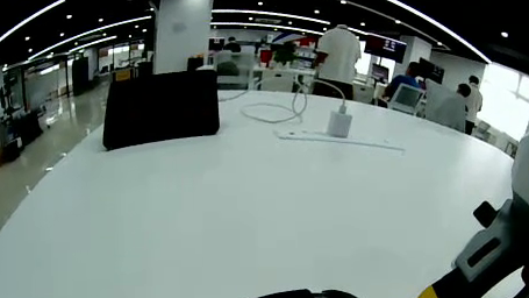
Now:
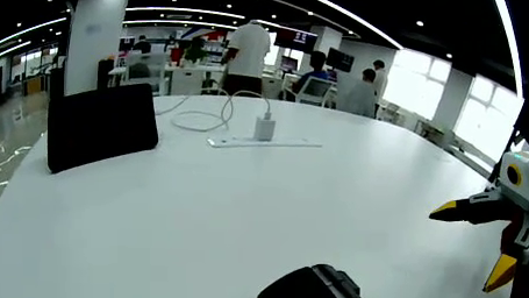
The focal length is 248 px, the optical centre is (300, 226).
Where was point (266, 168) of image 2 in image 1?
[334, 165]
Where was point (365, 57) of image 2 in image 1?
[459, 72]
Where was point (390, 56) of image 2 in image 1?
[481, 71]
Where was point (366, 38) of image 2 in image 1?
[456, 51]
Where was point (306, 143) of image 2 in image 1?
[386, 146]
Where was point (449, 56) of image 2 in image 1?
out of view
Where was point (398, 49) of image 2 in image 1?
[486, 63]
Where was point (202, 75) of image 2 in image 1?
[293, 77]
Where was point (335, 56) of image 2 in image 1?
[425, 66]
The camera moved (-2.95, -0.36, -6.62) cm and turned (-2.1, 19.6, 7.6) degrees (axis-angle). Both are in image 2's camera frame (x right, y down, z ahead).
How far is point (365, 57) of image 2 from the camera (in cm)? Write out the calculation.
In image 1: (459, 72)
Lens distortion: too large to triangulate
Estimated depth ≈ 553.2 cm
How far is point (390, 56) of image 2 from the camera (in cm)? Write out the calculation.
In image 1: (481, 71)
Lens distortion: too large to triangulate
Estimated depth ≈ 497.7 cm
